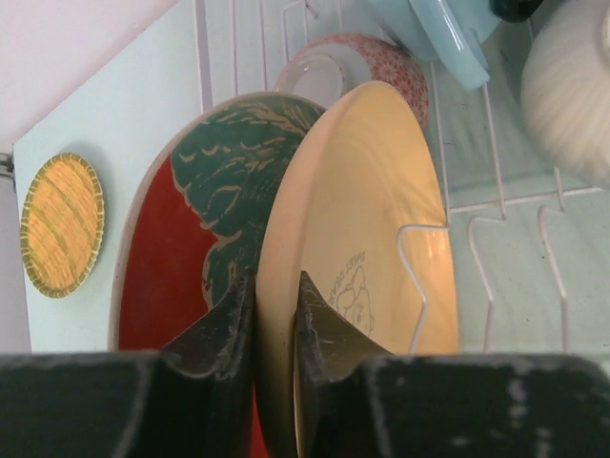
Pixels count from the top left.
Operator: how about the spot at pixel 417,230, is it farther than 100mm from the camera
[a] Yes
[b] No
Robot: a
Operator: how about the spot at pixel 209,77, is it farther than 600mm from the camera
[a] No
[b] Yes
Robot: a
Operator: how about the spot at pixel 314,195, is it farther than 200mm from the camera
[a] Yes
[b] No
Robot: b
Operator: how about the spot at pixel 583,178, is it farther than 160mm from the camera
[a] No
[b] Yes
Robot: b
Operator: how about the spot at pixel 158,56, is it farther than 600mm from the camera
[a] Yes
[b] No
Robot: b
Operator: how about the spot at pixel 395,422, is it farther than 20mm from the camera
[a] No
[b] Yes
Robot: b
Operator: Quick check: how far is the spot at pixel 417,230 from the spot at pixel 509,319?
[a] 137mm
[b] 91mm
Robot: b
